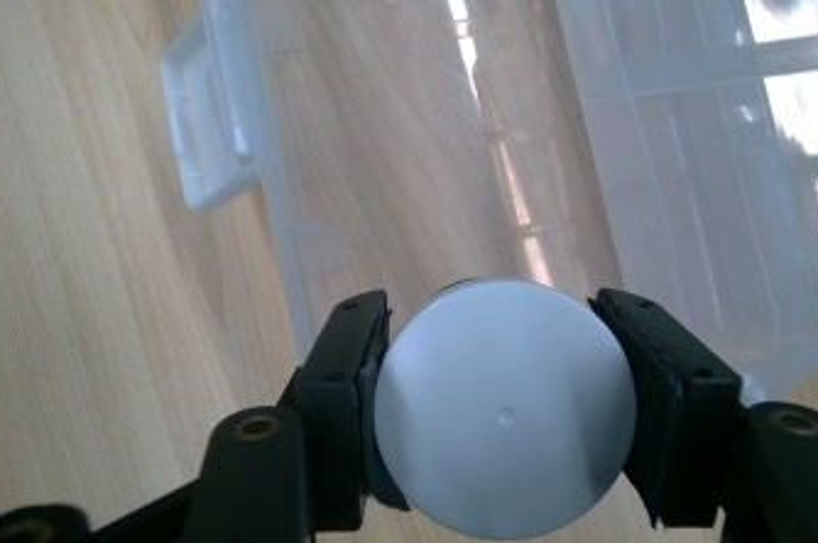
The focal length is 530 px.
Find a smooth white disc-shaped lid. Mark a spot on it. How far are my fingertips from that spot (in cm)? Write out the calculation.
Where the fingertips would meet: pixel (489, 324), depth ≈ 11.2 cm
Smooth white disc-shaped lid: pixel (508, 395), depth ≈ 7.2 cm
Ahead = object depth − fingertip depth = 7.2 − 11.2 = -4.0 cm
Right of the fingertips ≈ -0.1 cm
Down from the fingertips ≈ 0.7 cm
Straight-line distance = √(ahead² + right² + down²) = √((-4.0)² + (-0.1)² + 0.7²) = 4.1 cm
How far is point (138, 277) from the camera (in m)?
0.261
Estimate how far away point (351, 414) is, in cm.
6.8
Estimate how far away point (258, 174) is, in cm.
18.9
